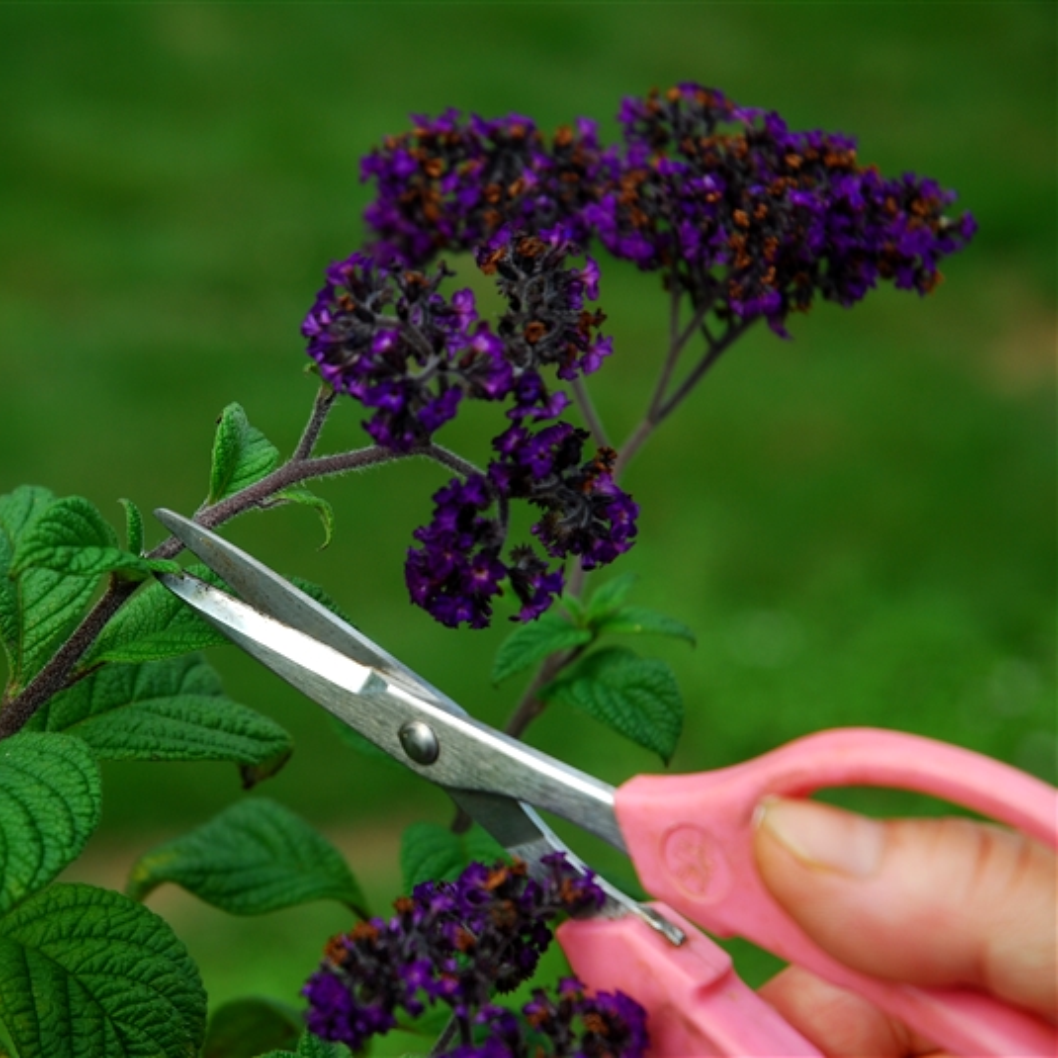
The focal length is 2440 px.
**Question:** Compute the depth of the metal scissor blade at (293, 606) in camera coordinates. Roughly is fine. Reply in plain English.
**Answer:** The metal scissor blade at (293, 606) has a depth from the camera of 383 mm.

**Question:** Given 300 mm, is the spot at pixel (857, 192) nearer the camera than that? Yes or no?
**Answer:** No.

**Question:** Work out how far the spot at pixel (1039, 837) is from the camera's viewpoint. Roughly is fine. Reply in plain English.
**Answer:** The depth at the spot at pixel (1039, 837) is 329 mm.

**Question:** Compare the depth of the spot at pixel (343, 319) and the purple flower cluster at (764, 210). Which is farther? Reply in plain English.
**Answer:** Between the spot at pixel (343, 319) and the purple flower cluster at (764, 210), the object deeper in the scene is the purple flower cluster at (764, 210).

